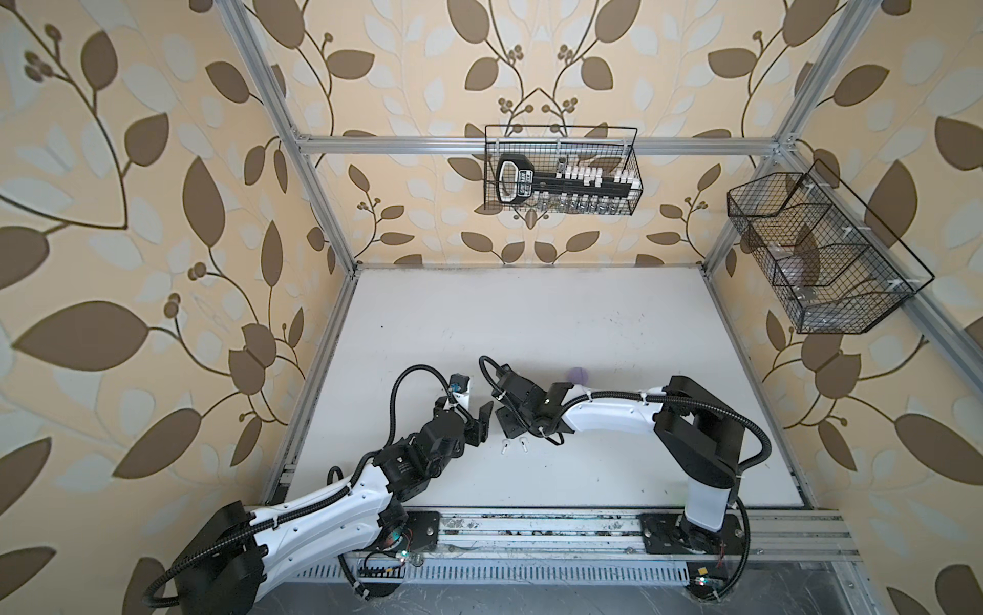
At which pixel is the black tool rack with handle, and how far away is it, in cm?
(517, 180), 84.7 cm
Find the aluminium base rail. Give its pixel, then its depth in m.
(464, 536), 0.763 m
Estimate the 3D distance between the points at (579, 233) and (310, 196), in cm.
77.7
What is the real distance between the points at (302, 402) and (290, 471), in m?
0.183
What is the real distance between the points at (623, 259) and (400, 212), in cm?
71.5
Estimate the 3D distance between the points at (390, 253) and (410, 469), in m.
0.787
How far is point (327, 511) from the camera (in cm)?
50.5
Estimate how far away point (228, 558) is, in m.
0.471
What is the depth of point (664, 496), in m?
0.801
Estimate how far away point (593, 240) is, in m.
1.187
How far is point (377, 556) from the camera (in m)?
0.734
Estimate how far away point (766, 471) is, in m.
0.832
